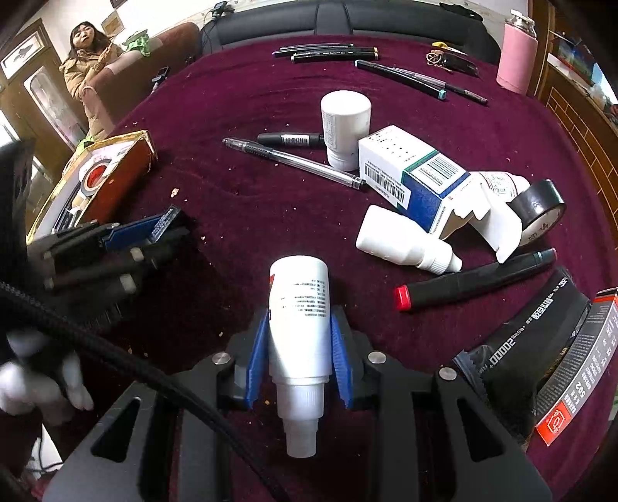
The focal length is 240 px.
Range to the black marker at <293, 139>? approximately 192 mm
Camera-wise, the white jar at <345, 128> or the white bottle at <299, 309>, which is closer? the white bottle
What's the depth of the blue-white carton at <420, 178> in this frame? approximately 120 mm
